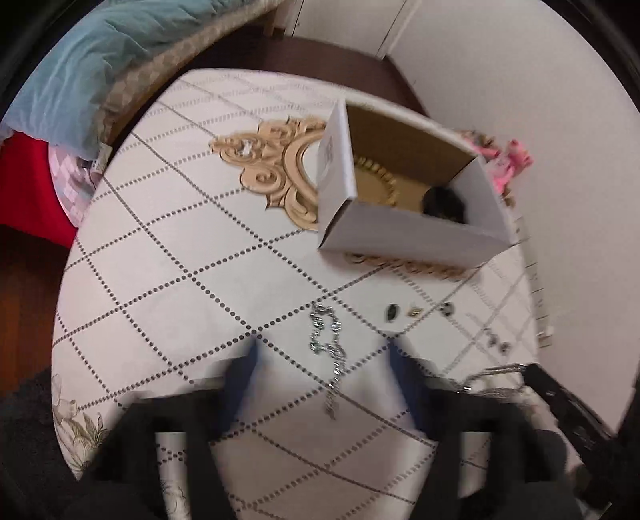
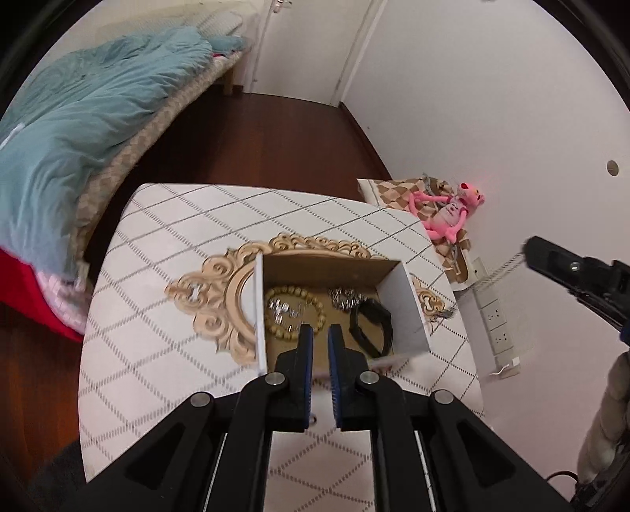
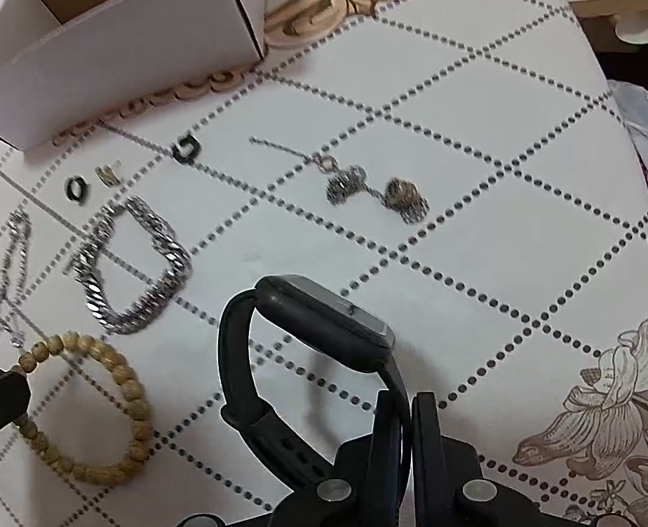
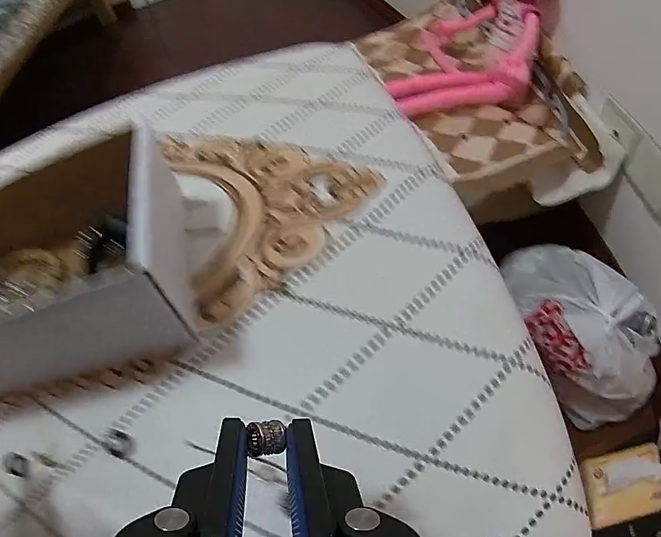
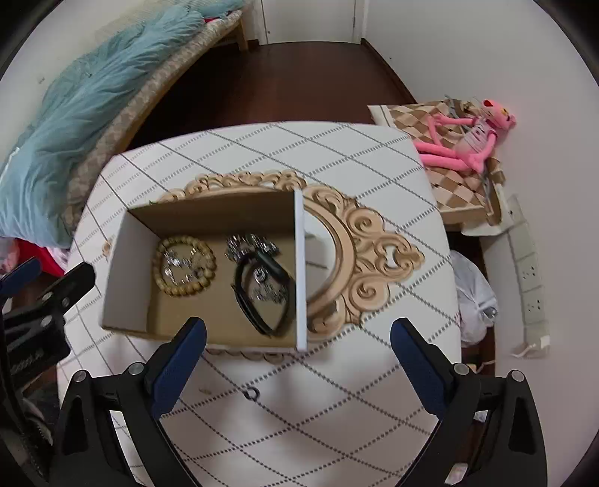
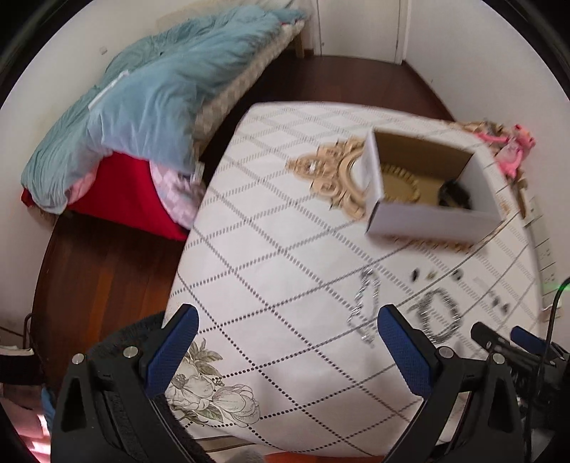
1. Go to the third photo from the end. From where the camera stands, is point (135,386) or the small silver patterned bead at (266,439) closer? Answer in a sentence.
Looking at point (135,386) and the small silver patterned bead at (266,439), the camera sits closer to the small silver patterned bead at (266,439).
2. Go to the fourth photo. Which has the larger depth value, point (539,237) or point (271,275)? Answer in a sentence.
Given point (539,237) and point (271,275), the farther one from the lens is point (539,237).
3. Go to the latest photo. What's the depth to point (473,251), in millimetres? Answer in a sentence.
From where the picture was taken, point (473,251) is about 223 mm away.
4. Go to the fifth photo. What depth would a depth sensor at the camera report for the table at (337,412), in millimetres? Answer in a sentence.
The range from the camera to the table at (337,412) is 175 mm.
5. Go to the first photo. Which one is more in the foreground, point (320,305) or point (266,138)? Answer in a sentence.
Between point (320,305) and point (266,138), the one more in the foreground is point (320,305).
